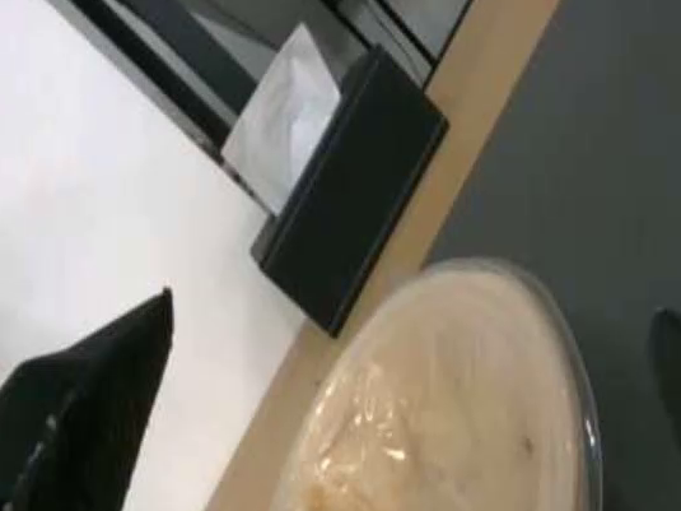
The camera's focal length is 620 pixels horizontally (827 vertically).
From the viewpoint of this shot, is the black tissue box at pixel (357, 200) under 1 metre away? Yes
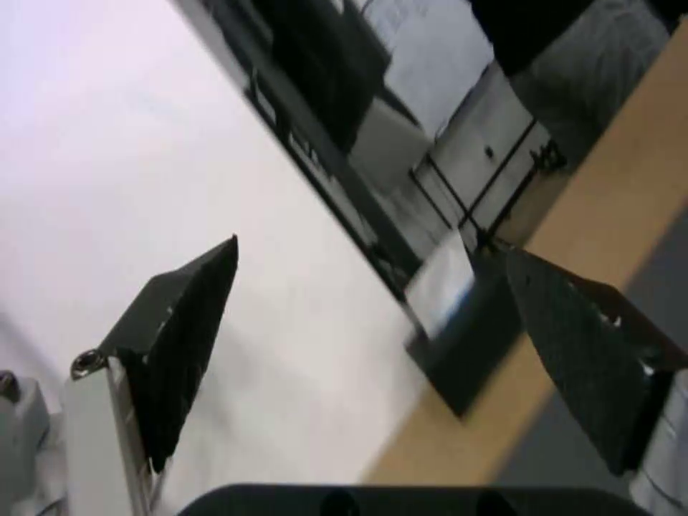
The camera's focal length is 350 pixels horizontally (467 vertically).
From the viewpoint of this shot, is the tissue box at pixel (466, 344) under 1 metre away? Yes
